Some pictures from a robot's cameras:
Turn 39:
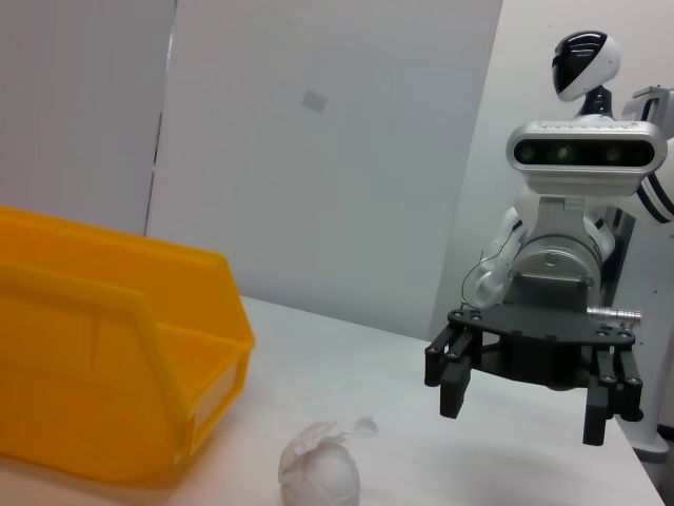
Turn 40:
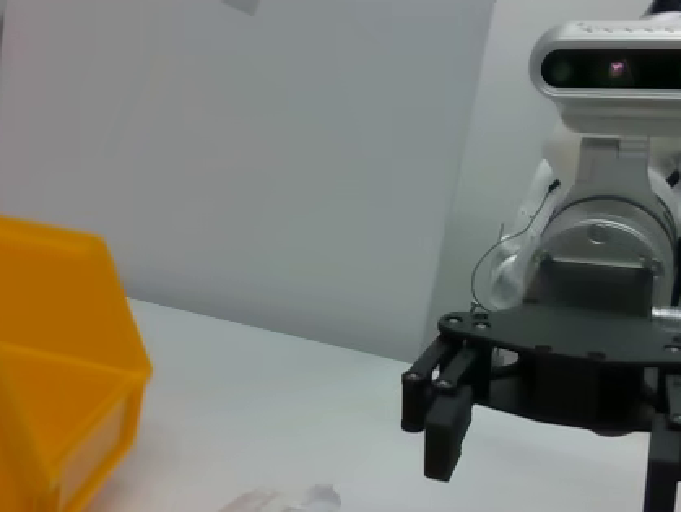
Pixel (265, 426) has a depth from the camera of 60 centimeters.
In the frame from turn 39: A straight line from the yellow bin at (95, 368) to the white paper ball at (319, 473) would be 14 centimeters long.
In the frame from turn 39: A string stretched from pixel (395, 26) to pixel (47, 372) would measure 59 centimeters.
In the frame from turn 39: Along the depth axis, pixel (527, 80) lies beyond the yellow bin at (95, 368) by 189 centimeters.
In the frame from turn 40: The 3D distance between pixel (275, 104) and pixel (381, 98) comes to 9 centimeters.
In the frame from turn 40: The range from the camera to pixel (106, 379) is 46 centimeters.
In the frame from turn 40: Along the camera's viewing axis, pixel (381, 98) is 81 centimeters out.
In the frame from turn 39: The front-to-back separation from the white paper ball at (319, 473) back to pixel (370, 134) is 45 centimeters.
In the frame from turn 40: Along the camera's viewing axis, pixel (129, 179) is 83 centimeters out.
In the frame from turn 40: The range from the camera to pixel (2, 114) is 83 centimeters.
